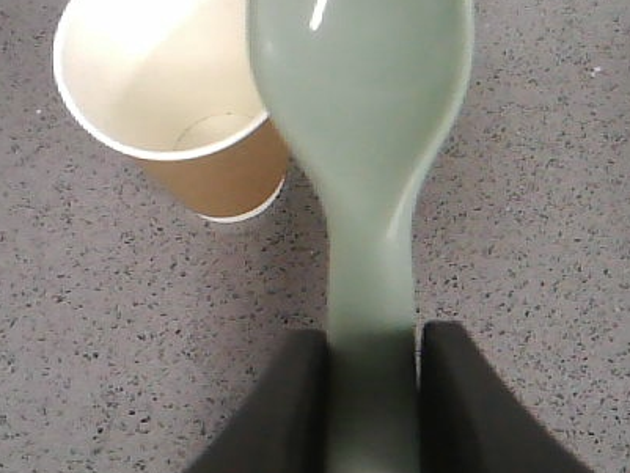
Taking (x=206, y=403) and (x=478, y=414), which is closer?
(x=478, y=414)

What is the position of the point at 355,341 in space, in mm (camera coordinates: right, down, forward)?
(6, 15, 114)

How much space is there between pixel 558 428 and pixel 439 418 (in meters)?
0.286

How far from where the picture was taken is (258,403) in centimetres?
9.5

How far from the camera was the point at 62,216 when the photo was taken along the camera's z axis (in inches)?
15.79

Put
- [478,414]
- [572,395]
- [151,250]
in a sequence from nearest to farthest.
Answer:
1. [478,414]
2. [572,395]
3. [151,250]

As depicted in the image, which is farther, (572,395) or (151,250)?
(151,250)

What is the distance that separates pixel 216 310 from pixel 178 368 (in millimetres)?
31

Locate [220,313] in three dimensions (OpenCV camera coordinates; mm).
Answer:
(-45, 37, 380)

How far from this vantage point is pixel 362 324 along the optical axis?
11.5cm

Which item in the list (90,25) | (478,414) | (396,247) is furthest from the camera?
(90,25)

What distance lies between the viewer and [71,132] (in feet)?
1.359

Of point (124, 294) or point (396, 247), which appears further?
point (124, 294)

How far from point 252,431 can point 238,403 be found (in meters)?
0.285

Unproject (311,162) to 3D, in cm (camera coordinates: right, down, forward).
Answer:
(-0.1, -1.3, 13.3)

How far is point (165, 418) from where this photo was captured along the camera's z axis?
1.209 feet

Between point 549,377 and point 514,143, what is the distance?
0.120 meters

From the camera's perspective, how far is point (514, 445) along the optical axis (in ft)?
0.273

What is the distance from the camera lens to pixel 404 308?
0.116 metres

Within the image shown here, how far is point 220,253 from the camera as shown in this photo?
1.277ft

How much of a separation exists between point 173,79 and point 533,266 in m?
0.194

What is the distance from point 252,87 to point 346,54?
21.4cm

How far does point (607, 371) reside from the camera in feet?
1.196
